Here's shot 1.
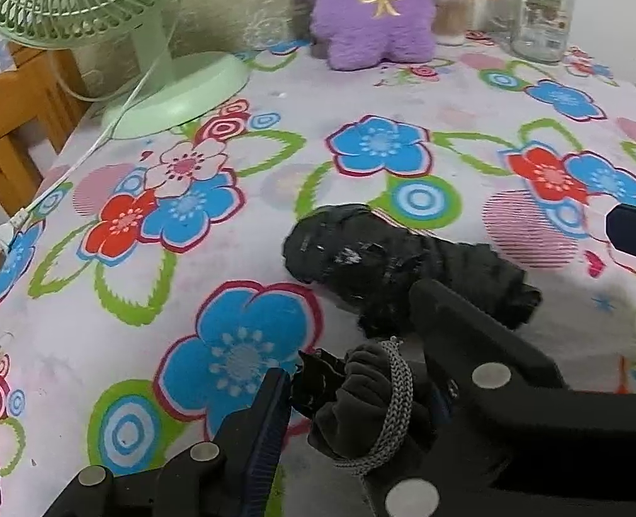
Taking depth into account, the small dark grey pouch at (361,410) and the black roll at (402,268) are 3.0 inches apart.
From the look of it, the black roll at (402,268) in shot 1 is 6.3 inches from the camera.
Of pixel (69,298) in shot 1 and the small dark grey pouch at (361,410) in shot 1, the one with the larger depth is pixel (69,298) in shot 1.
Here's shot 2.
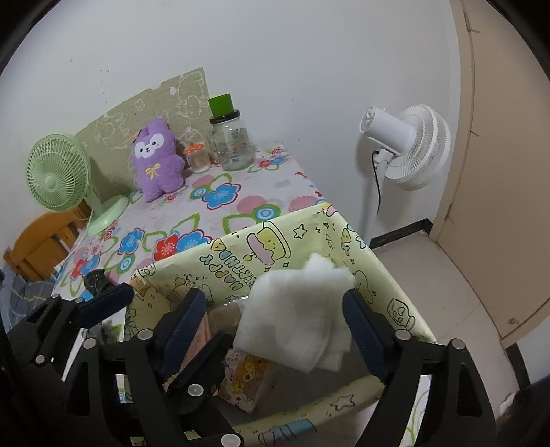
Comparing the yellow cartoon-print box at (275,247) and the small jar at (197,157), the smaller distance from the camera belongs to the yellow cartoon-print box.
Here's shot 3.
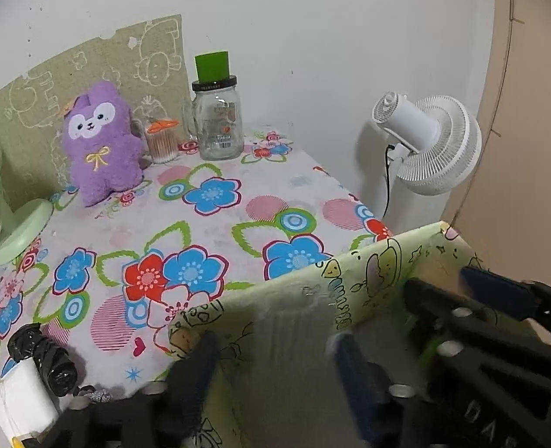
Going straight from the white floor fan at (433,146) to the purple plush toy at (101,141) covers 26.9 inches.
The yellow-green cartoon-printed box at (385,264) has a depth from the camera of 6.2 inches.
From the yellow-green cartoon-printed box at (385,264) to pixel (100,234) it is 13.9 inches.
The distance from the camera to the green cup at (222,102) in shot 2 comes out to 15.2 inches.
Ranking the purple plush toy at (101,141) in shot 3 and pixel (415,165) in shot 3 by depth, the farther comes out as pixel (415,165) in shot 3.
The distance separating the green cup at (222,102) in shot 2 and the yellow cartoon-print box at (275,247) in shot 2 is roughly 14.8 inches.
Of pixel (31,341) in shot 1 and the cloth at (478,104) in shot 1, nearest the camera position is pixel (31,341) in shot 1.
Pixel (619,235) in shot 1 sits 4.6 inches from the camera.
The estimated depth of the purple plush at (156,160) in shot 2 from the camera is 17.5 inches.
